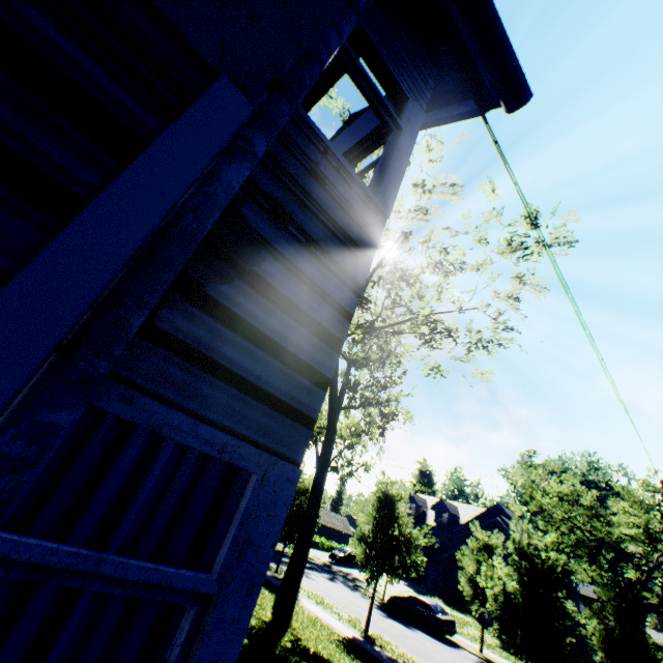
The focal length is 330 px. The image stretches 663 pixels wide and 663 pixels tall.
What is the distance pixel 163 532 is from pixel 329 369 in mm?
1096

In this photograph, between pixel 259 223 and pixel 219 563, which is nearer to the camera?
pixel 219 563

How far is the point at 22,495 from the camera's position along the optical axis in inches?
47.0

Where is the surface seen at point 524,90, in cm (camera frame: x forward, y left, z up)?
(331, -193, 241)

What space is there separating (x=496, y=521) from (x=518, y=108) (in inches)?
1580

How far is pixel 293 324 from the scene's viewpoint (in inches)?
71.0

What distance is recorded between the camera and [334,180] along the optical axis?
2.24 meters

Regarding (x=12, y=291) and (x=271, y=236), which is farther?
(x=271, y=236)

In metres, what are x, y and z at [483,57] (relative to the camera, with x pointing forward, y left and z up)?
(3.18, -1.46, 2.63)

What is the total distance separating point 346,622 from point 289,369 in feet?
67.3

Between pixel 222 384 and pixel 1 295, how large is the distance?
0.90 m

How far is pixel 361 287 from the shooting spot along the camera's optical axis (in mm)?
2232

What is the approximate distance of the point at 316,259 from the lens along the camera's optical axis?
78.8 inches

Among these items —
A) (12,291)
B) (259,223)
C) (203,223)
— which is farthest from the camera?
(259,223)

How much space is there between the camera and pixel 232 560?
1381 mm

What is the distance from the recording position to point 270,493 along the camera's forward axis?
154 centimetres

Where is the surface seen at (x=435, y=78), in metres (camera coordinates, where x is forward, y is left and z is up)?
(3.70, -1.16, 2.83)

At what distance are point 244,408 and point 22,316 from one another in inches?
38.5

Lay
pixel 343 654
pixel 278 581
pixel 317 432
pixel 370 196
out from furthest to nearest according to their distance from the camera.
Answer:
pixel 317 432 > pixel 278 581 > pixel 343 654 > pixel 370 196

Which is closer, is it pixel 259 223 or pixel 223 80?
pixel 223 80

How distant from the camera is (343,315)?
2.07 metres

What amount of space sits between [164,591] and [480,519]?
49304 millimetres

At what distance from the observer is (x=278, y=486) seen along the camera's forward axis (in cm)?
157
